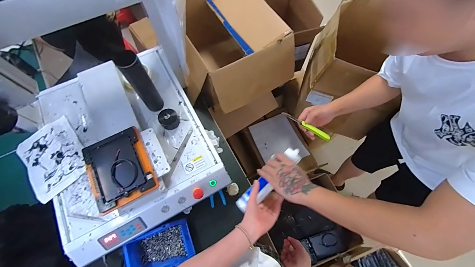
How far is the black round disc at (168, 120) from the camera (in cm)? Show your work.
Edge pixels: (157, 119), (180, 119)
True span parallel to the image plane ~ 6.9 cm
Apparent span = 180 - 157 = 23 px
Focal length ~ 210 px
Depth = focal length * true span / apparent span = 210 * 6.9 / 23 = 63.0 cm
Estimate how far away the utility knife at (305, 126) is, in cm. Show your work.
Edge pixels: (284, 112), (330, 139)
True span parallel to the image plane ~ 17.3 cm
Apparent span = sqrt((330 - 284)**2 + (139 - 112)**2) = 53 px
Depth = focal length * true span / apparent span = 210 * 17.3 / 53 = 68.5 cm
